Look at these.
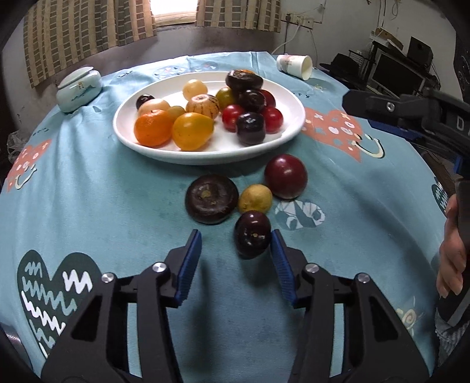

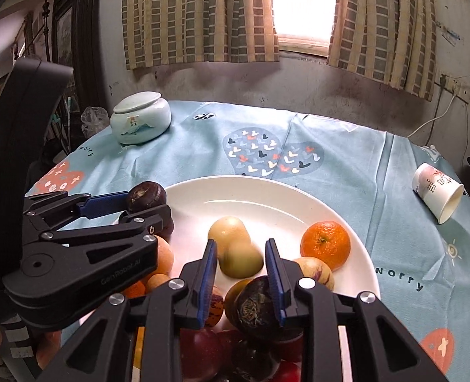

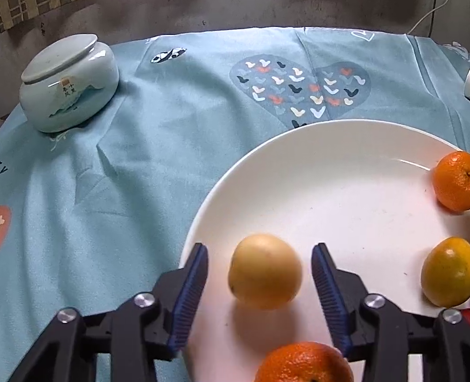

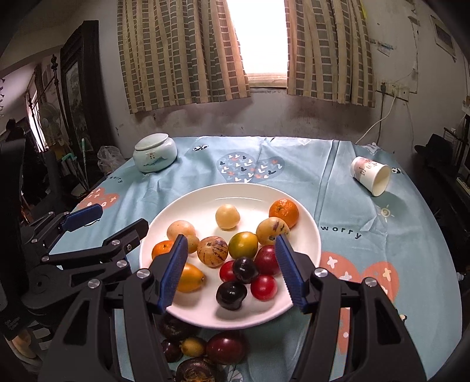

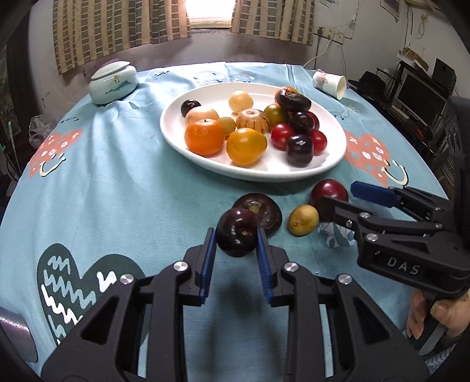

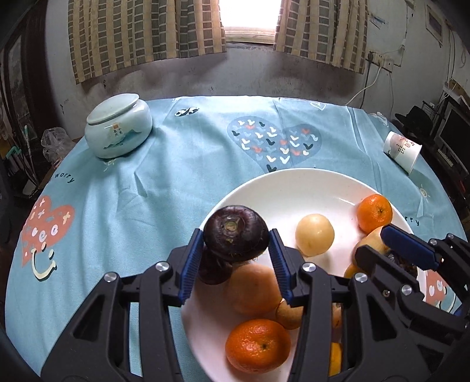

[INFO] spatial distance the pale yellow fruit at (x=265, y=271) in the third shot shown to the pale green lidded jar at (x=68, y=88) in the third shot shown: 26.7 centimetres
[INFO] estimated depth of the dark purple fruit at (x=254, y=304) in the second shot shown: 9.6 centimetres
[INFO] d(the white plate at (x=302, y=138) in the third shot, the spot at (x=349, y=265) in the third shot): 9.7 centimetres
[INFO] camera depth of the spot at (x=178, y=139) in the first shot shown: 16.2 centimetres
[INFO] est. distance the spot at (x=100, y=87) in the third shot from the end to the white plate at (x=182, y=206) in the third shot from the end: 156.6 centimetres
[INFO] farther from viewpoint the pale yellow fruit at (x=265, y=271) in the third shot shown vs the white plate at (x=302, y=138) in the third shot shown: the white plate
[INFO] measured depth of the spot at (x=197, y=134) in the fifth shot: 17.8 centimetres
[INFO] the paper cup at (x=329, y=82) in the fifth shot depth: 37.0 centimetres
